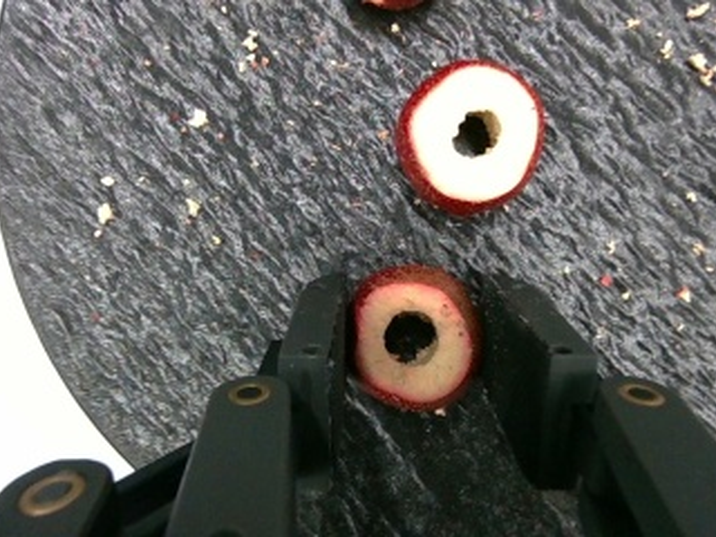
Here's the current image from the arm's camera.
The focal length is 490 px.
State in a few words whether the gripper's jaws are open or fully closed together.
Open, with a gap between them
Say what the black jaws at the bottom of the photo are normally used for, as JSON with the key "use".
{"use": "gripping and picking up objects"}
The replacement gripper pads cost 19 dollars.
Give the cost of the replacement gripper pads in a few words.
19 dollars
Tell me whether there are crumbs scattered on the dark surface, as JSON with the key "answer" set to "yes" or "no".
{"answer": "yes"}
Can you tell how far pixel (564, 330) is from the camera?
7.4 cm.
